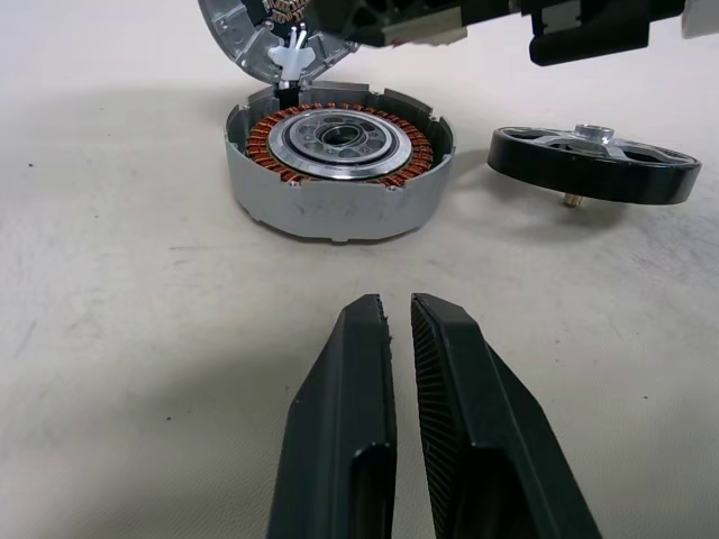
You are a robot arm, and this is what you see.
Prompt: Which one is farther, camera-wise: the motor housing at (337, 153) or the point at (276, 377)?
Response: the motor housing at (337, 153)

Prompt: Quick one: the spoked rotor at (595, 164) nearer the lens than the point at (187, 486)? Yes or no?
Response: no

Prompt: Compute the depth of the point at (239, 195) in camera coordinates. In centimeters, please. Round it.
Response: approx. 17 centimeters

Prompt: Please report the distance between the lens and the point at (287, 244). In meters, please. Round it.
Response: approx. 0.17 meters

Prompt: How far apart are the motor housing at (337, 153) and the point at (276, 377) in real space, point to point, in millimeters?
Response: approx. 91 millimeters

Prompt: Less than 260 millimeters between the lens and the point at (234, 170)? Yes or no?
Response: yes

